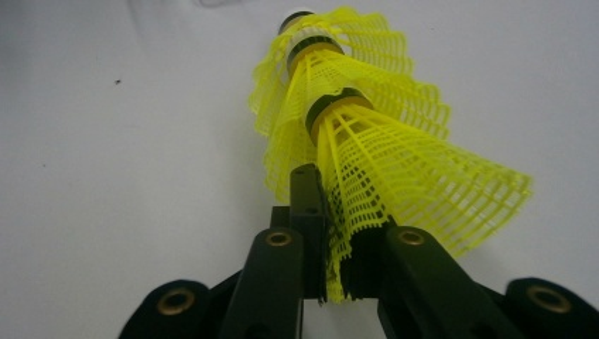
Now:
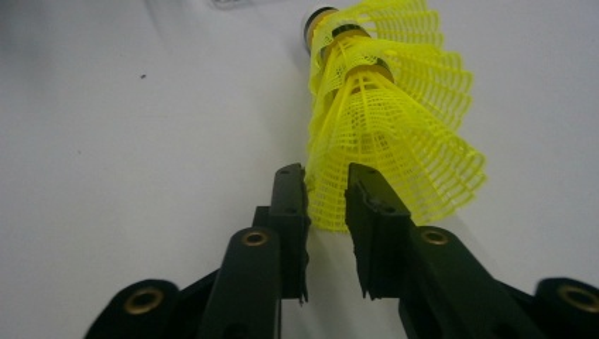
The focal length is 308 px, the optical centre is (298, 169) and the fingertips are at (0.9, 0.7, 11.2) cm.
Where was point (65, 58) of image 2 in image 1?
[41, 61]
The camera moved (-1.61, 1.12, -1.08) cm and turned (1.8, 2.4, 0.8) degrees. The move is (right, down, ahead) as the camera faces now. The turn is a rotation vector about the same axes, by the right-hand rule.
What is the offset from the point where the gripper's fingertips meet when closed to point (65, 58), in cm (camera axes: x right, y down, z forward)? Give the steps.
Match in image 1: (41, 61)
Lens distortion: small
Corrected for the turn = (41, 61) rotated by (-1.8, -2.4, -0.8) degrees = (20, 72)
Shift in x = 20 − 65 = -45 px
Pixels from centre = 20 − 298 = -278 px
Depth = (focal length × move right − pixels from centre × move ahead) ÷ shift = (308 × (-1.61) − (-278) × (-1.08)) ÷ (-45) = (-495.88 − 300.24) ÷ (-45) = -796.12 ÷ (-45) = 17.7 cm
Right of the camera = (x − centre x) × depth ÷ focal length = (65 − 298) × 17.7 ÷ 308 = -13.4 cm
Down from the camera = (y − centre y) × depth ÷ focal length = (58 − 169) × 17.7 ÷ 308 = -6.4 cm
Offset = (right, down, depth) − fingertips = (-13.4, -6.4, 17.7) − (0.9, 0.7, 11.2) = (-14.3, -7.1, 6.5) cm
Would closing now pinch that exact spot? no
